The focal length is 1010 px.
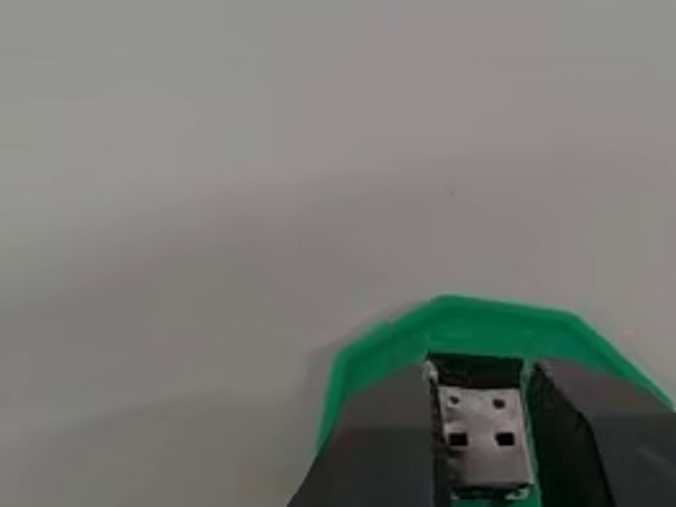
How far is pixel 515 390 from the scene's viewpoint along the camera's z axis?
0.11 m

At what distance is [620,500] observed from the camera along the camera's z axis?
6.8 centimetres

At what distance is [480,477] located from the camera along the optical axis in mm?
99

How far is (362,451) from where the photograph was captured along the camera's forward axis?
0.07m

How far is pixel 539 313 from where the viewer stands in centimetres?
14.7

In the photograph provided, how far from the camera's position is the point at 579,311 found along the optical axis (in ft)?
0.51
